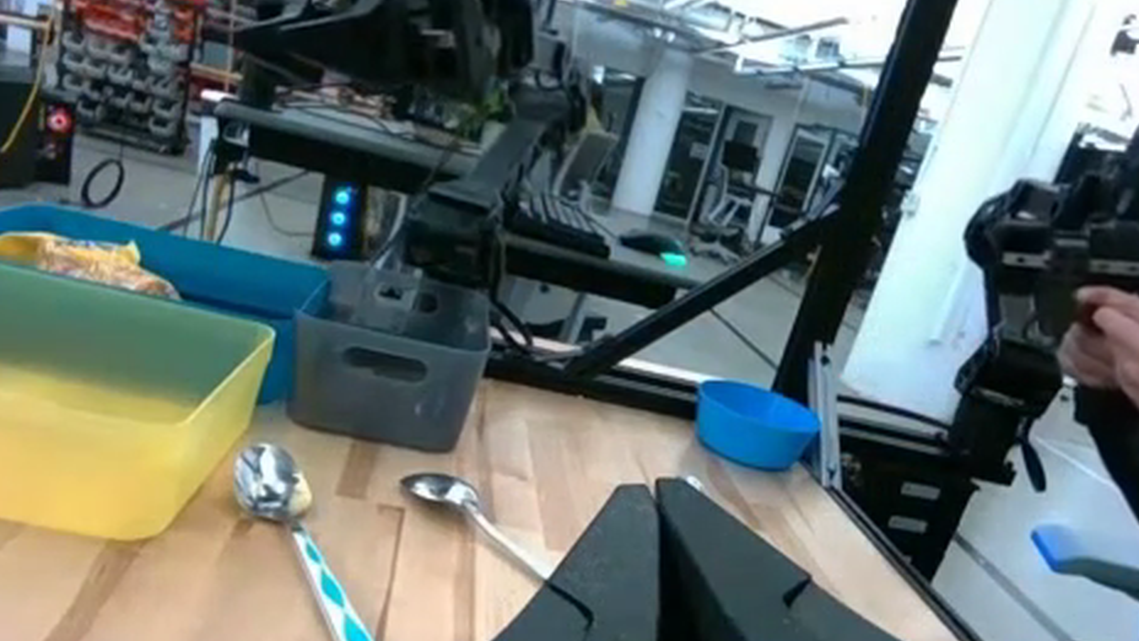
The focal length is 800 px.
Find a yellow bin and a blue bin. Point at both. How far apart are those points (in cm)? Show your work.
Yellow bin: pixel (40, 445), depth ≈ 36.1 cm
Blue bin: pixel (754, 426), depth ≈ 69.8 cm
Gap in the image plane ≈ 40.3 cm
Depth gap = 69.8 - 36.1 = 33.7 cm
Straight-line distance = sqrt(gap in the image plane^2 + depth gap^2) = sqrt(40.3^2 + 33.7^2) = 52.5 cm
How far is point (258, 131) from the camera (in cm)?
115.7
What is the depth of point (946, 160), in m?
3.340
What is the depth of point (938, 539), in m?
0.862
